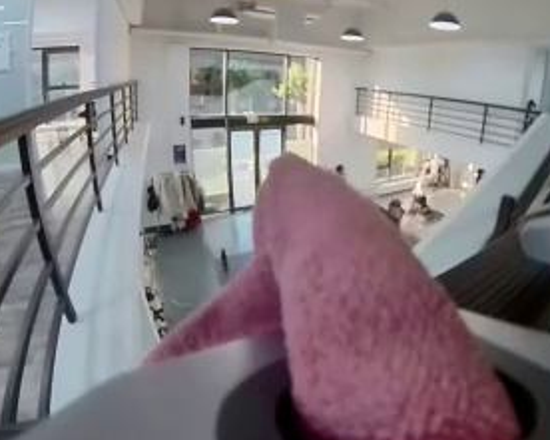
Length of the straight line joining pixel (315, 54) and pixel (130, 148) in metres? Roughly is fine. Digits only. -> 5.5
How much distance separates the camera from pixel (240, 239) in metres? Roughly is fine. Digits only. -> 7.3
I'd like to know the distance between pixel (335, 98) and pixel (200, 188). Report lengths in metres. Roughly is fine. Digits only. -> 4.3
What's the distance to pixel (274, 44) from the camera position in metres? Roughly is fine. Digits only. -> 6.7
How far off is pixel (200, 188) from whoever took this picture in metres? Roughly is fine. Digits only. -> 7.5
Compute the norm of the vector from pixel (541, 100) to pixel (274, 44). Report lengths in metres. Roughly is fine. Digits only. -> 6.4
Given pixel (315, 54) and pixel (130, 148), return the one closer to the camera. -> pixel (130, 148)
